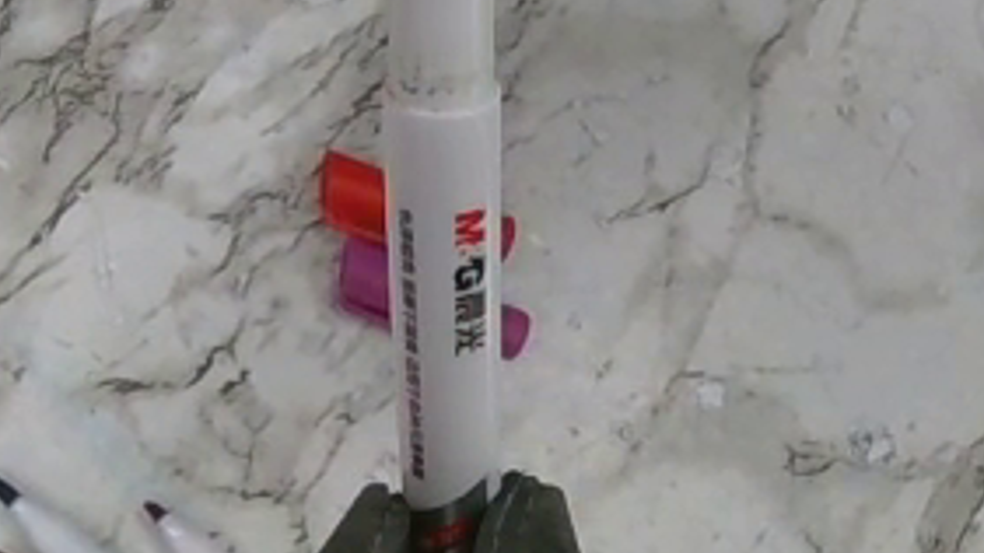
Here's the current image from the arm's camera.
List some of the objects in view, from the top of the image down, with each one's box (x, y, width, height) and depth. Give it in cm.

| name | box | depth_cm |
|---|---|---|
| red pen cap | [319, 150, 199, 106] | 27.3 |
| purple pen cap | [336, 238, 196, 122] | 27.5 |

